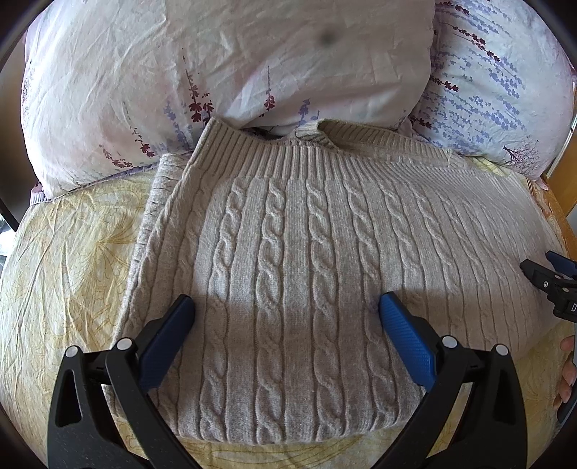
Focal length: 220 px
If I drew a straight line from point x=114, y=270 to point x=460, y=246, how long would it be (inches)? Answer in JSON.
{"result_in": 10}
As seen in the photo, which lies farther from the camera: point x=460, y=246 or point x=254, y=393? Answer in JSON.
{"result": "point x=460, y=246"}
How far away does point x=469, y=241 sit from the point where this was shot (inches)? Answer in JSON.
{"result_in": 5}
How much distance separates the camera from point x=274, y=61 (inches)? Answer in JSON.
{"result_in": 5}
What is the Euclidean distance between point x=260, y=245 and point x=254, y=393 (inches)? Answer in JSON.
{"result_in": 3}
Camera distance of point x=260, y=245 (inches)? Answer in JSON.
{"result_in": 5}
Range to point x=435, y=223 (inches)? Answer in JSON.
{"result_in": 5}
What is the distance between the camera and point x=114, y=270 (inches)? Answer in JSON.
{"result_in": 5}
